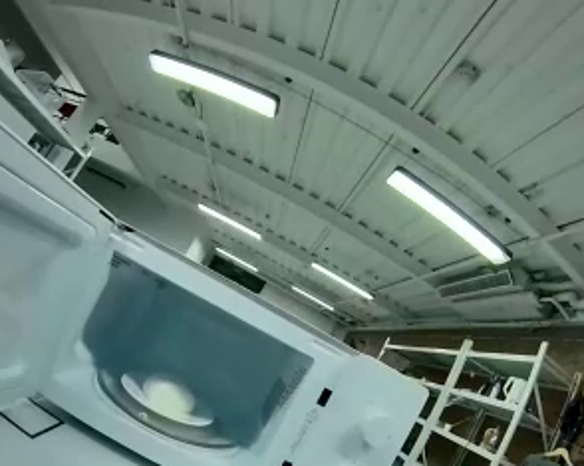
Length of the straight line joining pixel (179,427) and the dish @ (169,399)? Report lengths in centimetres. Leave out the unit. 4.6
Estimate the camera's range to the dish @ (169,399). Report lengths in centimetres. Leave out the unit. 35.8
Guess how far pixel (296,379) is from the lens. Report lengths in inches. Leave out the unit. 13.5
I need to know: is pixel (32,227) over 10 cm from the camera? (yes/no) yes
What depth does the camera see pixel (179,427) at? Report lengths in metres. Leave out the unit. 0.327
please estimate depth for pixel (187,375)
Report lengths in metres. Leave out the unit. 0.380
